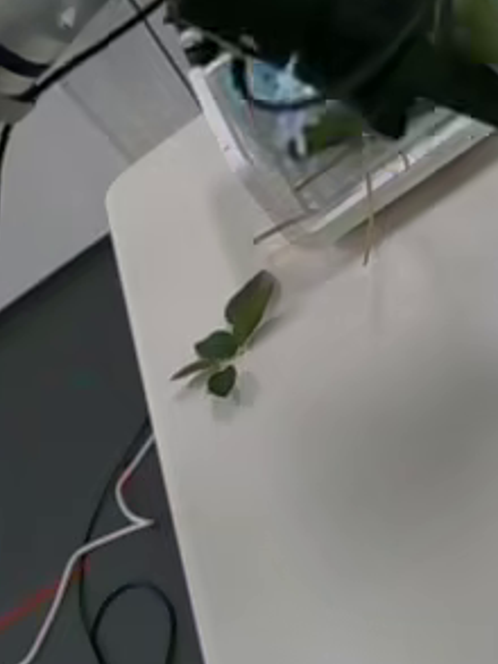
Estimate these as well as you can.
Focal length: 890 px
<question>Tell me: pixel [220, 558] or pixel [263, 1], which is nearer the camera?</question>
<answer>Pixel [263, 1].</answer>
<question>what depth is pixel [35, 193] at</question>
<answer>Approx. 264.9 centimetres.</answer>
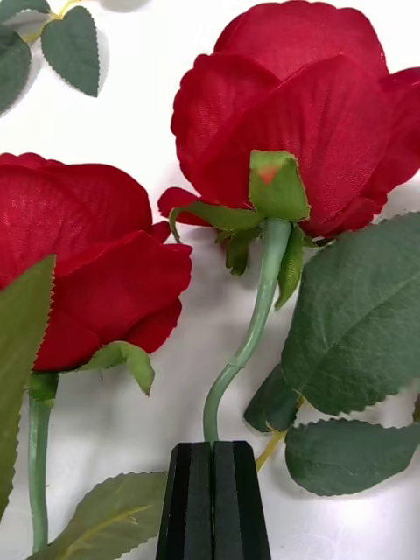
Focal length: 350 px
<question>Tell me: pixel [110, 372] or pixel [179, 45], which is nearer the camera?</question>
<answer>Pixel [110, 372].</answer>
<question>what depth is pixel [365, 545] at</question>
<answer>Approx. 10.9 centimetres.</answer>
